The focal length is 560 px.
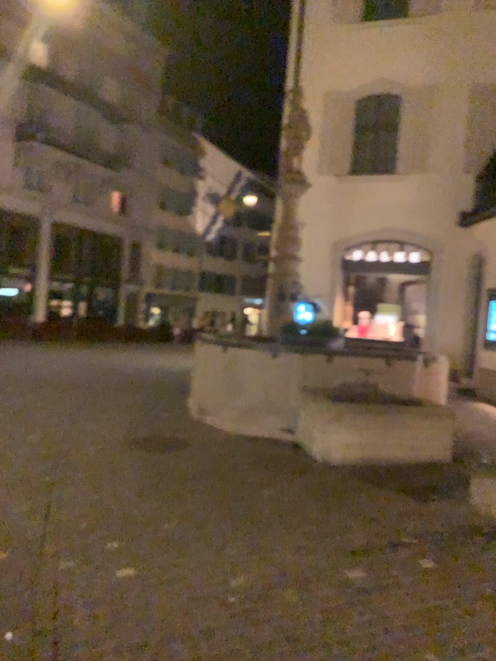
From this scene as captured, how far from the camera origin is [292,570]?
332cm

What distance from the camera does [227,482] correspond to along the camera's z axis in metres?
4.84

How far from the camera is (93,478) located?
4.72m

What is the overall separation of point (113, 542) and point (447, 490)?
2915mm

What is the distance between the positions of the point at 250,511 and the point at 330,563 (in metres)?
0.93

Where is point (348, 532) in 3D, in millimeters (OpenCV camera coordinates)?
(716, 1468, 3934)

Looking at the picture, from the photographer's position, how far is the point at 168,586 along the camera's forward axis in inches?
122

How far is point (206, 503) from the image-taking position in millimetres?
4359

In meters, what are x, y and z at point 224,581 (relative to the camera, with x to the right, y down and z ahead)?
(-0.13, 1.46, 3.16)

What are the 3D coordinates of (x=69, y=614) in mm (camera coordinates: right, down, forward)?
(-887, 1458, 2799)

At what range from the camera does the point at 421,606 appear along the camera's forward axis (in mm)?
3004

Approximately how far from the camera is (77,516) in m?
3.99

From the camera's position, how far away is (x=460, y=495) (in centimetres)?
477

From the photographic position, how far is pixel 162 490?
458 cm
